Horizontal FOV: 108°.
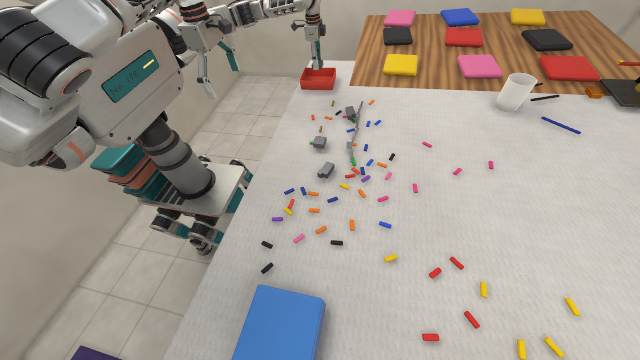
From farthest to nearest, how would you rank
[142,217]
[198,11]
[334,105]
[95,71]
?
[142,217]
[334,105]
[95,71]
[198,11]

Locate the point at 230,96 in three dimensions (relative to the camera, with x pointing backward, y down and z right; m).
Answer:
(-2.699, -0.962, -1.031)

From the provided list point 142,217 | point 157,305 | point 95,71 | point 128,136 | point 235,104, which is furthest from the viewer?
point 235,104

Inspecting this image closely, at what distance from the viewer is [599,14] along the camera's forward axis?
182.0 centimetres

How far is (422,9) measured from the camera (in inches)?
80.22

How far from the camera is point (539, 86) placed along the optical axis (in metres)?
1.132

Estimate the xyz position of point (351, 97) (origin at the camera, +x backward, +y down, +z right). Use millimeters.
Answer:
(-1218, -429, 164)

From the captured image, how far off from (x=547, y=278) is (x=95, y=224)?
2.306 m

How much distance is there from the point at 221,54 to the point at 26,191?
79.14 inches

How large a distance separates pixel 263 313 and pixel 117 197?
1.721m

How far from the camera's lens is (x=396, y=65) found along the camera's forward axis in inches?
51.27

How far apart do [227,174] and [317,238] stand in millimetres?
693

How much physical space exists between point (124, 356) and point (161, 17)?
163.8 centimetres

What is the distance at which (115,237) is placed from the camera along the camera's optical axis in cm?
169.7

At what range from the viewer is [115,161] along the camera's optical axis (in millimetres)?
957

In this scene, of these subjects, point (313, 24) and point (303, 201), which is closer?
point (303, 201)

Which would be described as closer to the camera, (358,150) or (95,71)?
(95,71)

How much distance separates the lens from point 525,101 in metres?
1.075

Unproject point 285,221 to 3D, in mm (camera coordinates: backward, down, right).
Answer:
(-814, 144, -120)

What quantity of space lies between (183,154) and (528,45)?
6.429ft

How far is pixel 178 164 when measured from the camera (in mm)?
988

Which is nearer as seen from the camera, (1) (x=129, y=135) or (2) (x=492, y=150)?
(1) (x=129, y=135)

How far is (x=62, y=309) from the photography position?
1425mm
